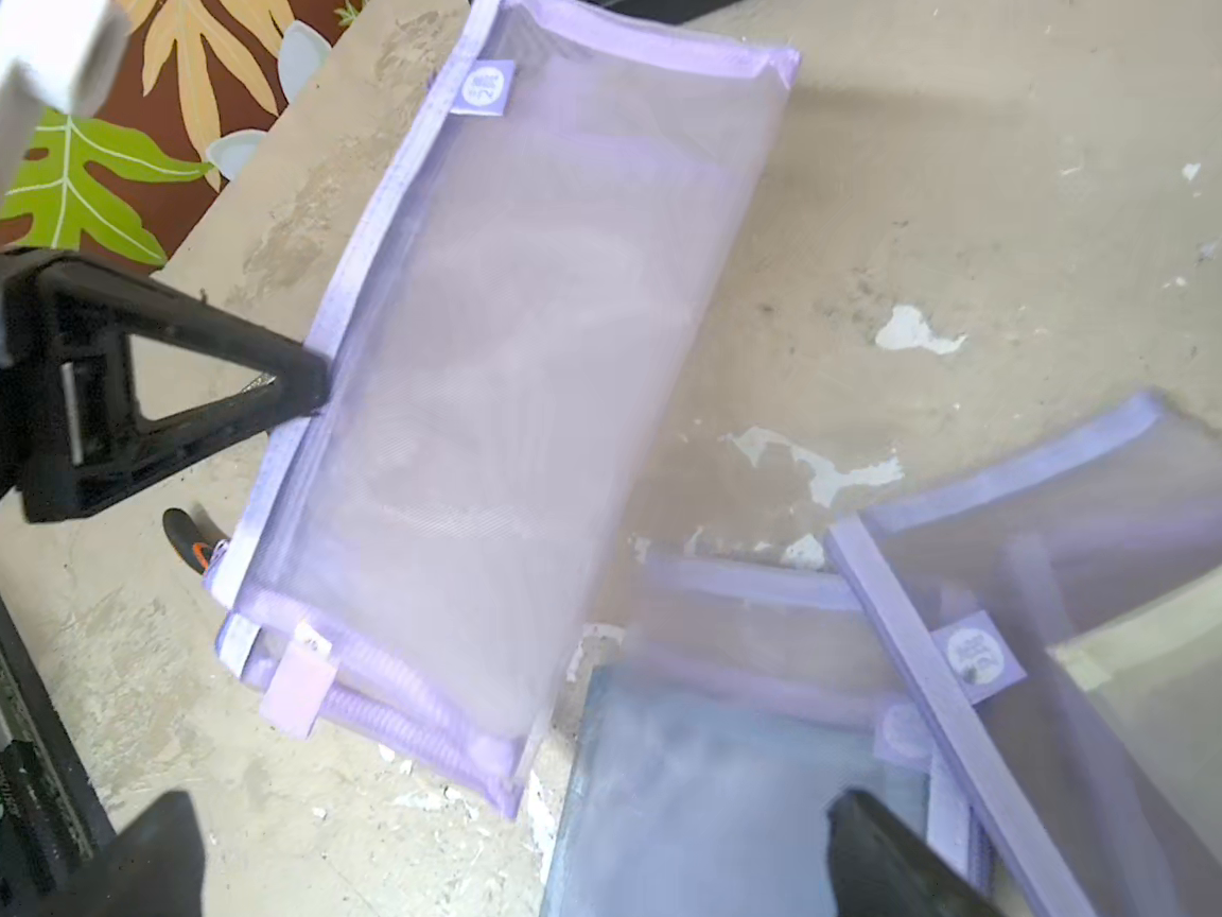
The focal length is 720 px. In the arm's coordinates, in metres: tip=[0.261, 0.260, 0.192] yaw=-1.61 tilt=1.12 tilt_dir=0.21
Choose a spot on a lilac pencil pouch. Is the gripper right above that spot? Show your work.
Lilac pencil pouch: at (403, 576)
Going straight down, the gripper lands at: (747, 897)
Error right in the image ≈ -0.078 m
Error up in the image ≈ 0.077 m
Image right, in the arm's axes = (cos(yaw), sin(yaw)) = (cos(-1.61), sin(-1.61)) = (-0.039, -0.999)
Image up, in the arm's axes = (-sin(yaw), cos(yaw)) = (0.999, -0.039)
Move = error right * image right + error up * image up = -0.078 * (-0.039, -0.999) + 0.077 * (0.999, -0.039) = (0.080, 0.075) m
Goal = tip + move = (0.261, 0.260) + (0.080, 0.075) = (0.341, 0.335) m
Distance to move = sqrt(0.080^2 + 0.075^2) = 0.110 m
Lined up (within 0.02 m)? 0.110 >= 0.02, so no
